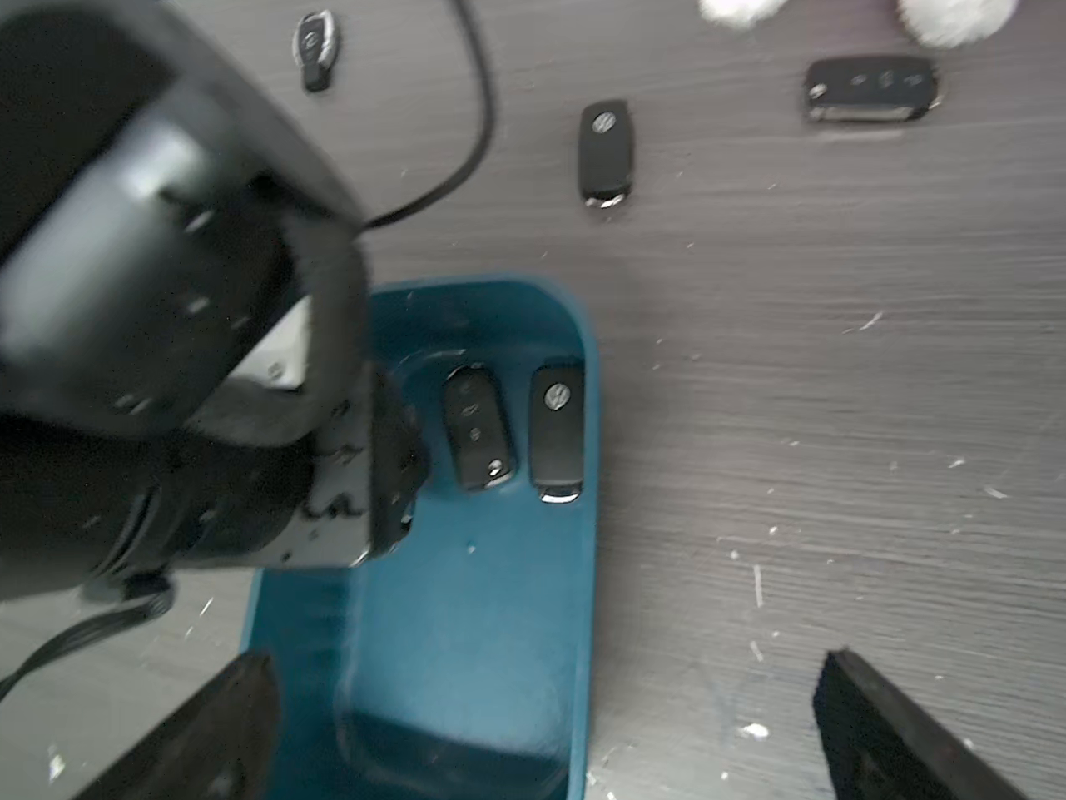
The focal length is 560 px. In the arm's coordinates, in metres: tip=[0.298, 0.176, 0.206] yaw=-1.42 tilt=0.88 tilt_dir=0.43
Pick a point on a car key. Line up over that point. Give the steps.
Car key: pixel (856, 89)
Spot straight below the gripper: (697, 624)
Error right in the image: about 0.110 m
Error up in the image: about 0.259 m
Image right, in the arm's axes = (cos(yaw), sin(yaw)) = (cos(-1.42), sin(-1.42)) = (0.150, -0.989)
Image up, in the arm's axes = (-sin(yaw), cos(yaw)) = (0.989, 0.150)
Move = error right * image right + error up * image up = 0.110 * (0.150, -0.989) + 0.259 * (0.989, 0.150) = (0.273, -0.070) m
Target = tip + move = (0.298, 0.176) + (0.273, -0.070) = (0.571, 0.106) m
Length of the move = sqrt(0.273^2 + (-0.070)^2) = 0.282 m
Lined up to begin with (within 0.02 m)? 0.282 >= 0.02, so no
